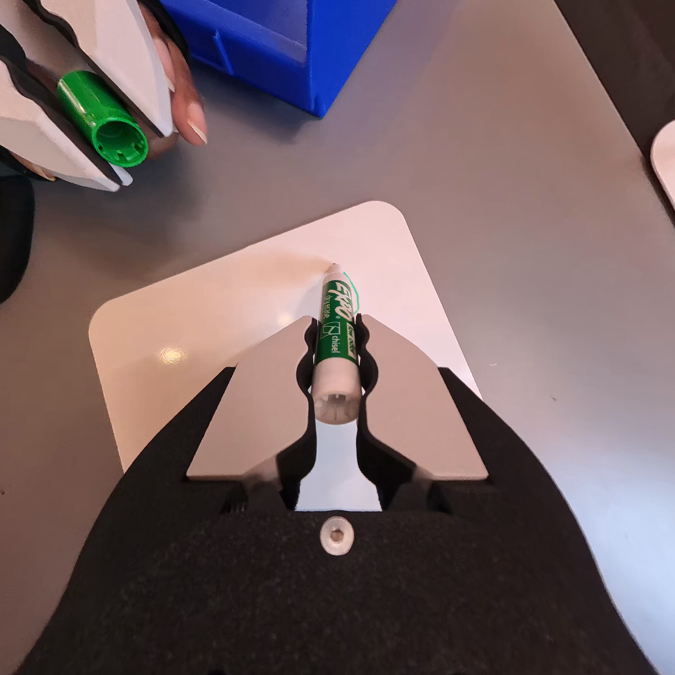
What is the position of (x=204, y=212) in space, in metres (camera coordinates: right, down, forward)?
(-0.096, -0.090, 0.204)

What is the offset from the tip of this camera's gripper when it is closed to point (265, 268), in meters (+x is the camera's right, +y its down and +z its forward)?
(-0.050, -0.040, 0.052)

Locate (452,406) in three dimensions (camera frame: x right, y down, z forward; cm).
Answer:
(3.3, 1.9, 8.0)

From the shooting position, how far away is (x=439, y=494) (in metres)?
0.061

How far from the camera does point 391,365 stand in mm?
95

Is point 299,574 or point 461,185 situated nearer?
point 299,574

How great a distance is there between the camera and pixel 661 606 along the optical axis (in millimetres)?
161

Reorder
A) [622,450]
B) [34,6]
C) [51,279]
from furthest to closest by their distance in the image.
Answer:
1. [51,279]
2. [622,450]
3. [34,6]

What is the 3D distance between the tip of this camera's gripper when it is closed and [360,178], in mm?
121

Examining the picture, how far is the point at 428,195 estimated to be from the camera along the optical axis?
19.8 centimetres

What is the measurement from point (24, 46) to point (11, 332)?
6.87 inches

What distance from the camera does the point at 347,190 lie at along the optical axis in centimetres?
20.1

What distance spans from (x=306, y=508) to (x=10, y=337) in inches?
9.32

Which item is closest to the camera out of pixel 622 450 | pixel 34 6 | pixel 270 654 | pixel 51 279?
pixel 270 654

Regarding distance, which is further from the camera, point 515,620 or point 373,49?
point 373,49

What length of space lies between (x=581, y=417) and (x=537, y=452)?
3.5 cm

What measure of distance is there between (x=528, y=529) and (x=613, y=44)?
33.4 cm

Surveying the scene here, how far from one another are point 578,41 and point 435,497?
32.9cm

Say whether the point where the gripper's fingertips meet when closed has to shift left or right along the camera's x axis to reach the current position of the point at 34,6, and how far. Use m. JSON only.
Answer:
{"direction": "left", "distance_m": 0.105}

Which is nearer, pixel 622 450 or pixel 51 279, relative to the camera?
pixel 622 450

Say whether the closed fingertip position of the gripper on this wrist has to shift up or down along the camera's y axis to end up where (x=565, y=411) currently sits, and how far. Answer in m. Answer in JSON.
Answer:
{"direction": "down", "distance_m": 0.054}

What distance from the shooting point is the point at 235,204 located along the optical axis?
0.204 metres

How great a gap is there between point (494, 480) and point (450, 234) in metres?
0.172

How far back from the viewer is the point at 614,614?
4.4 centimetres

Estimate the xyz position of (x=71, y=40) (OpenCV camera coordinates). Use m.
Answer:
(-0.084, -0.093, 0.089)

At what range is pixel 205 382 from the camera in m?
0.188

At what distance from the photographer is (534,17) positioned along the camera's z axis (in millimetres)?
211
